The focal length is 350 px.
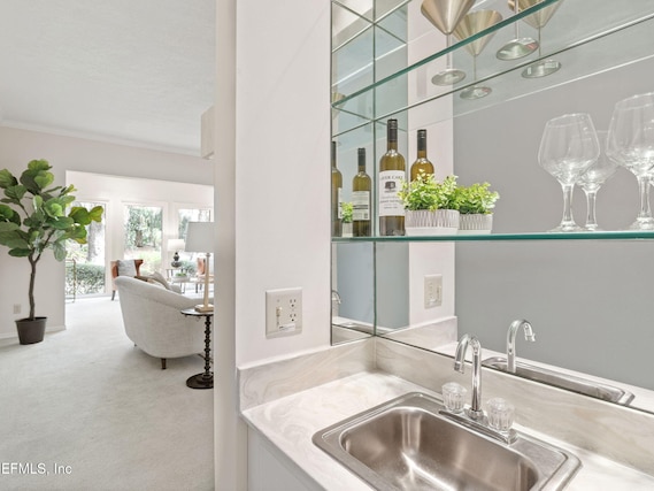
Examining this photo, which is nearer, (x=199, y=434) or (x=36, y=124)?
(x=199, y=434)

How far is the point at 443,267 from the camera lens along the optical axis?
3.79ft

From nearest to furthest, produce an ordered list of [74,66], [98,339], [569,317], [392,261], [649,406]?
1. [649,406]
2. [569,317]
3. [392,261]
4. [74,66]
5. [98,339]

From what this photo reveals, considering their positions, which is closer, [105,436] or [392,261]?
[392,261]

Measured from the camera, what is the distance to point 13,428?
2291 millimetres

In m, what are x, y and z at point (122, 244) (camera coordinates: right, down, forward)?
(-4.20, -0.02, 7.10)

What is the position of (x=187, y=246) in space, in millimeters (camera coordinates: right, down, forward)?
(-1359, 12, 3405)

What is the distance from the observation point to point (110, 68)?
3.23m

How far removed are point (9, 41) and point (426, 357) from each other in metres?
3.91

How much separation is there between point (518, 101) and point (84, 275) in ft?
27.0

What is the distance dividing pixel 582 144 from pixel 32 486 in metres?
2.73

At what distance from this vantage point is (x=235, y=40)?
0.91 meters

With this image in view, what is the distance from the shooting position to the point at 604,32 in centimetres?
80

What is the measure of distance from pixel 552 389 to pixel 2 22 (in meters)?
3.92

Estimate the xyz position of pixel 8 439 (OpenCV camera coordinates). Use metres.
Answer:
(-2.01, 1.22, 2.15)

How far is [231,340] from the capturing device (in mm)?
932

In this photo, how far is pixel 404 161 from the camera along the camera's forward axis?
1.23 meters

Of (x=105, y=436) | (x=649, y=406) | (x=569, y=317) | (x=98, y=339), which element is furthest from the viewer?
(x=98, y=339)

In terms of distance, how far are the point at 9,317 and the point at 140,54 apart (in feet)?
12.5

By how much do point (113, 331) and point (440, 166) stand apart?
5.01 m

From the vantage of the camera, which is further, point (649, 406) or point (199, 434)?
point (199, 434)

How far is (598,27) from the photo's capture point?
821 millimetres

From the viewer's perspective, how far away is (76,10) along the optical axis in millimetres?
2410
